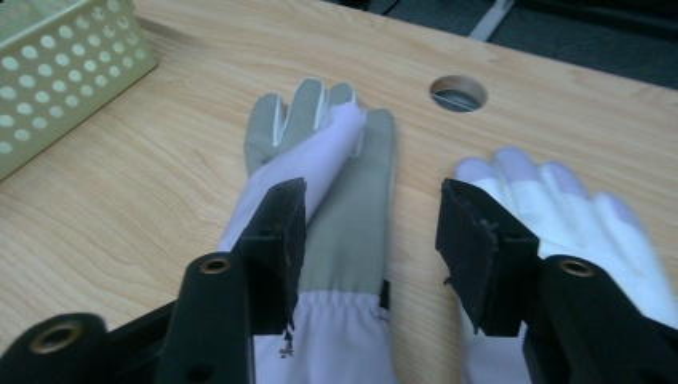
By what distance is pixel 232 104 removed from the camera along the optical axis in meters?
0.314

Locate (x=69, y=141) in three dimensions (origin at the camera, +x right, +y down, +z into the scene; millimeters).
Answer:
(-232, -43, 298)

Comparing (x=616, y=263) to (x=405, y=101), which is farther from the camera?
(x=405, y=101)

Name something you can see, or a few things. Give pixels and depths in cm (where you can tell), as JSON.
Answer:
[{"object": "grey glove", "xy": [352, 160]}, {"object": "pale glove", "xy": [552, 192], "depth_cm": 20.8}]

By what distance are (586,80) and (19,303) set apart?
46.6cm

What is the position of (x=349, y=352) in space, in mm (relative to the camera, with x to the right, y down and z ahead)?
(5, 76, 163)

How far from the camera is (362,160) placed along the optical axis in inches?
9.49

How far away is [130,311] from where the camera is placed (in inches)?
8.37

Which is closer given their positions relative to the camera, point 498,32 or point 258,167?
point 258,167

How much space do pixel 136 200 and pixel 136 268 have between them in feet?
0.185

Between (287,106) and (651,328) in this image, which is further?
(287,106)

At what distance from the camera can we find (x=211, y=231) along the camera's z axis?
24.2 centimetres

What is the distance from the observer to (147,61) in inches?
13.35

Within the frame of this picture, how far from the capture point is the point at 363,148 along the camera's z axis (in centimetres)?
24.8

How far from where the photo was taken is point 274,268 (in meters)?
0.072

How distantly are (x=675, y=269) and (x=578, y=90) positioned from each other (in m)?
0.165

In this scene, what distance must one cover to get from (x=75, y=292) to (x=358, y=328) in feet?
0.609

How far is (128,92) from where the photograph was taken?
0.332 metres
